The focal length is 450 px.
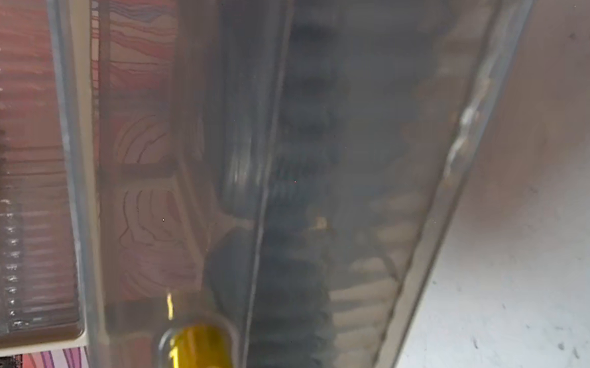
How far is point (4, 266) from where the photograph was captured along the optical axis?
0.174m

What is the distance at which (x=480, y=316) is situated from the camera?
0.705 feet

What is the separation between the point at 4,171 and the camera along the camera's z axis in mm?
152

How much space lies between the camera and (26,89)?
0.141 meters

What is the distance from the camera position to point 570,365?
181 millimetres

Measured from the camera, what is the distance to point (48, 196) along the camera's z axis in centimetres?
16.6

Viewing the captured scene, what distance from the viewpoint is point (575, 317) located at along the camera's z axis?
0.179m
